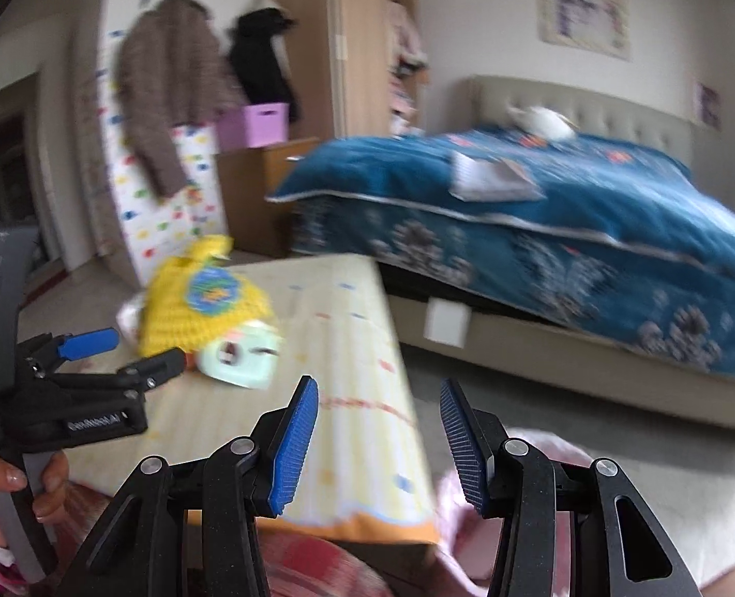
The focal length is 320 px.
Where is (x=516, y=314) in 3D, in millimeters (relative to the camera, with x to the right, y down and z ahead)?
(306, 31, 608)

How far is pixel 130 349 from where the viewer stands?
371 millimetres

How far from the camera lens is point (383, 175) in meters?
0.578

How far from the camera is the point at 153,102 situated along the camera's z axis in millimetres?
986

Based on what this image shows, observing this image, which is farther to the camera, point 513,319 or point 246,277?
point 513,319

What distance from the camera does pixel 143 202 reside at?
1.242m

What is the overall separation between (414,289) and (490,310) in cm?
17.1

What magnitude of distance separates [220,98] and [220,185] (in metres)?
0.509

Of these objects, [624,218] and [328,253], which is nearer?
[624,218]

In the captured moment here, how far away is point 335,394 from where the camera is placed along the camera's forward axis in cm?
30.6

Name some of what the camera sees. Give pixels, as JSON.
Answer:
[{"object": "bin", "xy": [545, 447]}]

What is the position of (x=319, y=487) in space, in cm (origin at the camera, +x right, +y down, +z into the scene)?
(-3.9, 14.8, 21.8)

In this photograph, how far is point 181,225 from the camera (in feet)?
4.826

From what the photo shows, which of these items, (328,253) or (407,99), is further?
(407,99)

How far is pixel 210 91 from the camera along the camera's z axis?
1223 mm

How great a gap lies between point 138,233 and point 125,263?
0.850ft

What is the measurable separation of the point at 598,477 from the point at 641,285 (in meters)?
0.549

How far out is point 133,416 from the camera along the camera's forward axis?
0.110 meters
